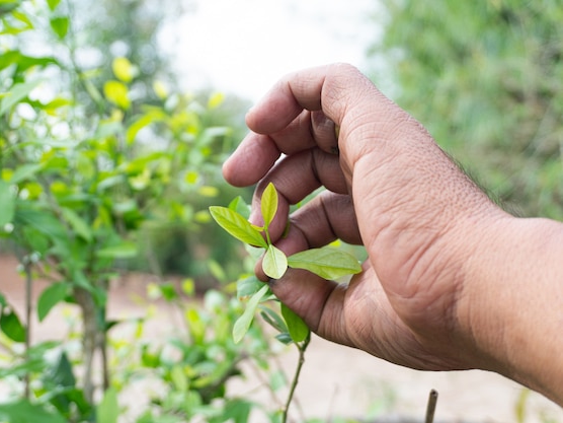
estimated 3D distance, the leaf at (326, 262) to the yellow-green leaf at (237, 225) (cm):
3
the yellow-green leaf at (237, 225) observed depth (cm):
29
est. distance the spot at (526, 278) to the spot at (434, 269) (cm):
3
